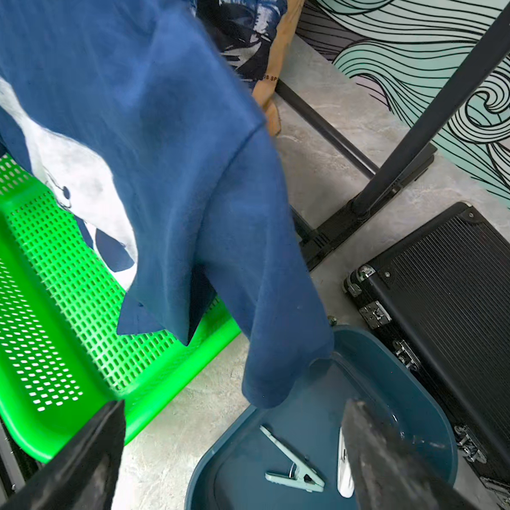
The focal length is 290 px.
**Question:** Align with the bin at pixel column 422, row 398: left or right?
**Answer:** right

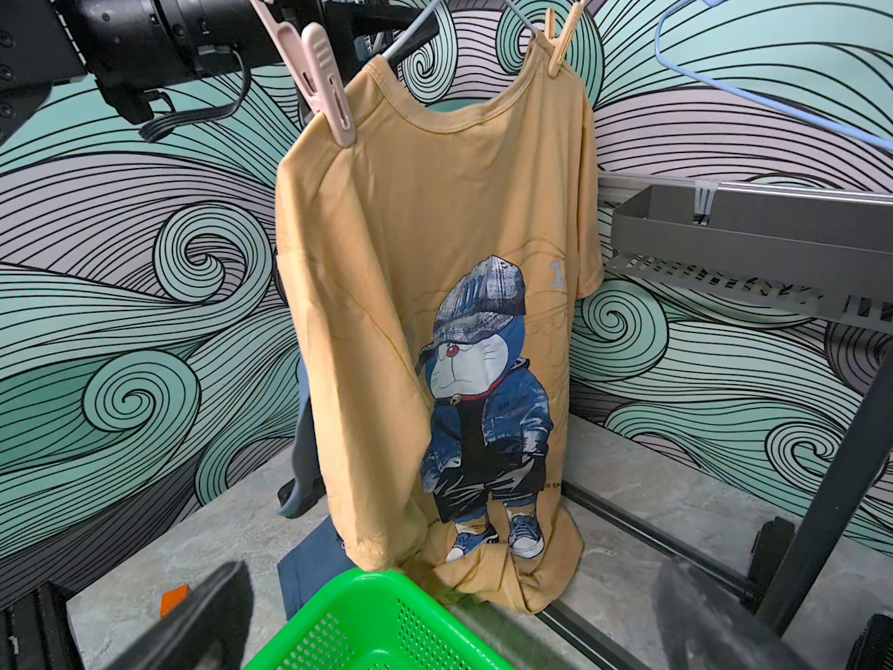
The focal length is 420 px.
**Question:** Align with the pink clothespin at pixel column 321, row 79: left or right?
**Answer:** left

